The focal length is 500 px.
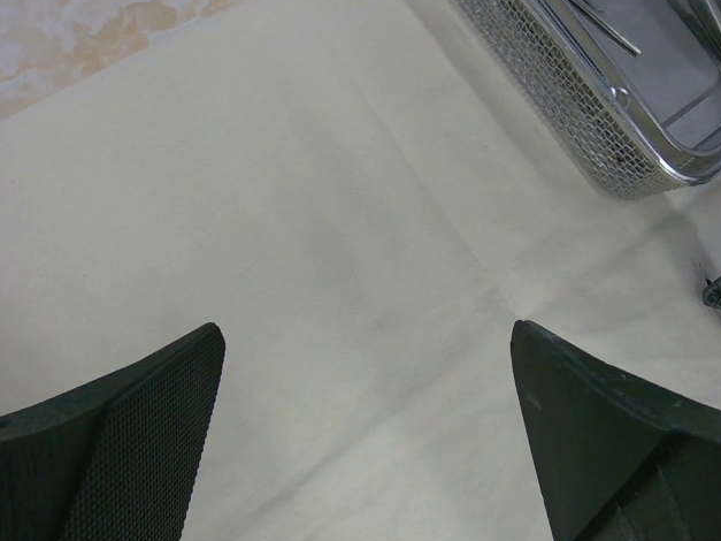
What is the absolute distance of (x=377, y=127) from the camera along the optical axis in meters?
0.350

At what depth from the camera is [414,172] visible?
347 mm

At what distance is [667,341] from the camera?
0.347m

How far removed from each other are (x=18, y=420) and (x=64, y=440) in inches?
0.50

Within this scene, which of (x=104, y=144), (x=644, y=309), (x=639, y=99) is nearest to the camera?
(x=639, y=99)

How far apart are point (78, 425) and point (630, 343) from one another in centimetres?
35.6

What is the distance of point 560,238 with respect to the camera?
351 millimetres

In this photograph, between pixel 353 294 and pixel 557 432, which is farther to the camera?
pixel 353 294

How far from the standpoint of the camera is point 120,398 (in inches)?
3.50

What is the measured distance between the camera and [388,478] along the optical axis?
1.019ft

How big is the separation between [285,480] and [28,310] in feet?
0.619

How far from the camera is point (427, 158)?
0.350 m

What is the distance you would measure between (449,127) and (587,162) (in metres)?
0.102

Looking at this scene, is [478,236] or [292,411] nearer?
[292,411]

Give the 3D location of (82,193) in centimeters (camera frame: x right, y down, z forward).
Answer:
(-17.9, -4.9, 31.9)

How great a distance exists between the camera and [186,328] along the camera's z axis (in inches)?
12.30

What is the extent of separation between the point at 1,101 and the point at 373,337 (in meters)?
0.288

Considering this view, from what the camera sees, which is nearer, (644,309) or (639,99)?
(639,99)

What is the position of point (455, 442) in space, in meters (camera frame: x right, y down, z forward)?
(0.062, 0.111, 0.319)

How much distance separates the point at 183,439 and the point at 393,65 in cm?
31.5

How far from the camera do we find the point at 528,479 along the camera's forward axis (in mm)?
320

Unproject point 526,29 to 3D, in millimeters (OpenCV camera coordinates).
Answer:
(108, -157, 321)

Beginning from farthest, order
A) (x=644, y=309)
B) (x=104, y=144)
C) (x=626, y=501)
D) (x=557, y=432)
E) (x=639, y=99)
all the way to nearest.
(x=644, y=309) → (x=104, y=144) → (x=639, y=99) → (x=557, y=432) → (x=626, y=501)
